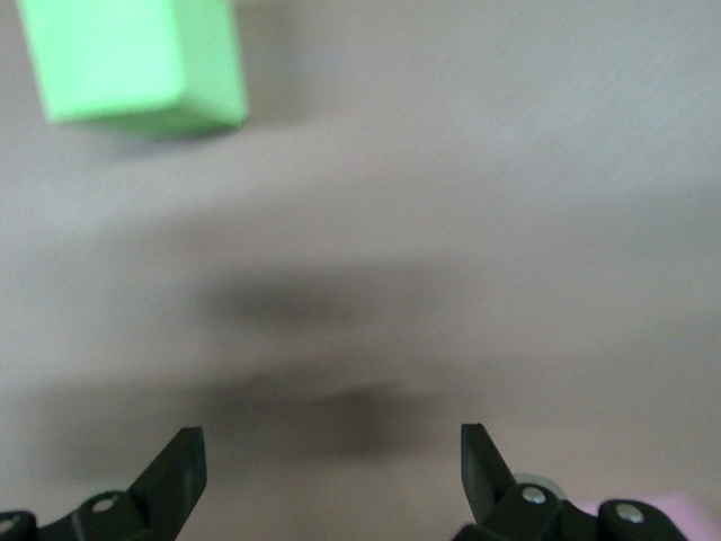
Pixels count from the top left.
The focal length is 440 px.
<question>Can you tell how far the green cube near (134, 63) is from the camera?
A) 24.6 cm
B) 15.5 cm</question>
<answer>B)</answer>
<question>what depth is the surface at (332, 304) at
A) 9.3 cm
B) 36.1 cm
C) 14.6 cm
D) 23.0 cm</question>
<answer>D)</answer>
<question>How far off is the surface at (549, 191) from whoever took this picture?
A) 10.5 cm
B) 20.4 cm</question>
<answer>B)</answer>
